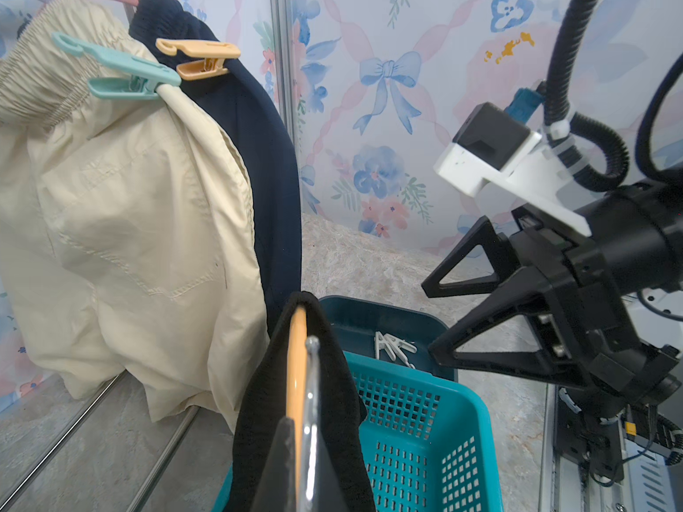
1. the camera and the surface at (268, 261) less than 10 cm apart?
No
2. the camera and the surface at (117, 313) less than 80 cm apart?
Yes
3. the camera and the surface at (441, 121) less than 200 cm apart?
Yes
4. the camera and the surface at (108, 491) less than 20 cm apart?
No
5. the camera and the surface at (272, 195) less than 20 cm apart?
No
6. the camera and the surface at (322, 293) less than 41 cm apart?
No
